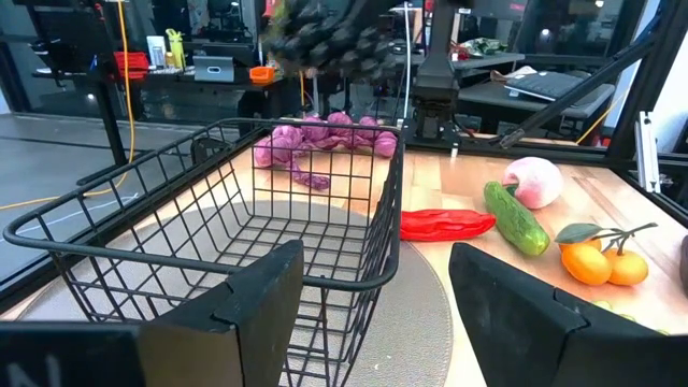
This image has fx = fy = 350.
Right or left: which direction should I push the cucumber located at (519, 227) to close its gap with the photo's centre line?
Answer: left
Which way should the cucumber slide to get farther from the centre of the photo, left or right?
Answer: right
